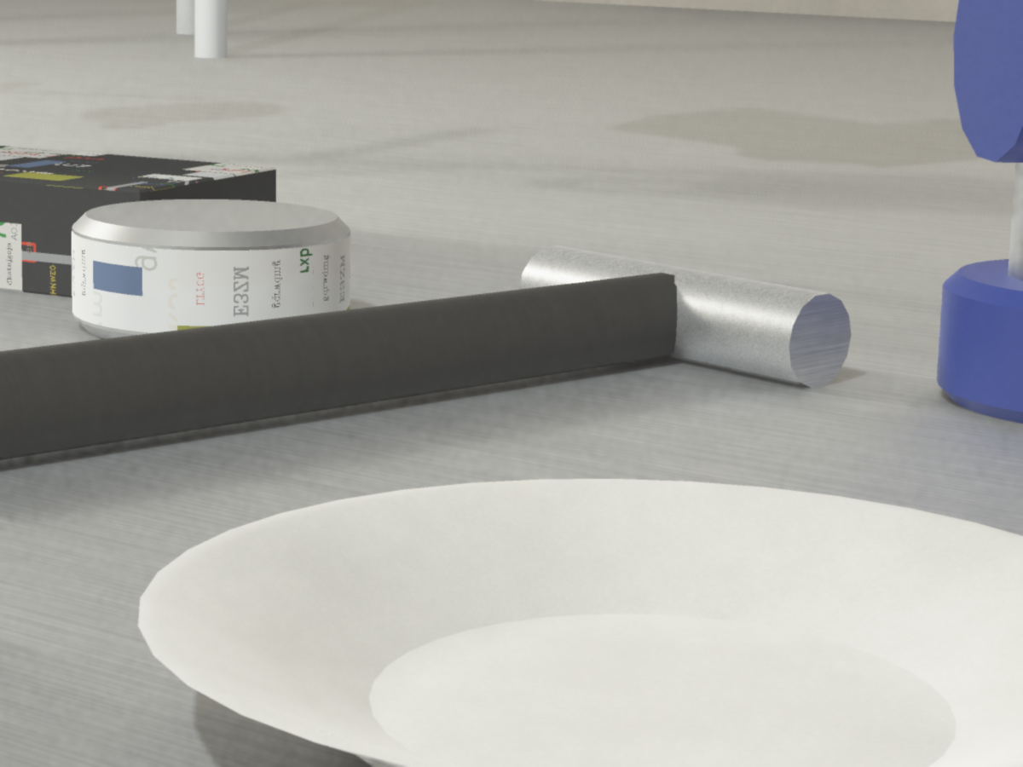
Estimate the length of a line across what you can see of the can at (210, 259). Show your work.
Real size ≈ 8.4 cm
Endpoints: (71, 275), (349, 244)
Size in the image = √((349 - 71)² + (275 - 244)²) = 280 px
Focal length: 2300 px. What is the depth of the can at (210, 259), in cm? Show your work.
Distance = focal length · real size / size in the image = 2300 · 8.4 / 280 = 69.0 cm
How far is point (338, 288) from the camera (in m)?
0.697
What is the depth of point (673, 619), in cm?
41.4
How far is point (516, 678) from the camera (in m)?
0.379
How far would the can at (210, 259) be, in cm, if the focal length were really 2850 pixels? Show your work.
Distance = focal length · real size / size in the image = 2850 · 8.4 / 280 = 85.5 cm
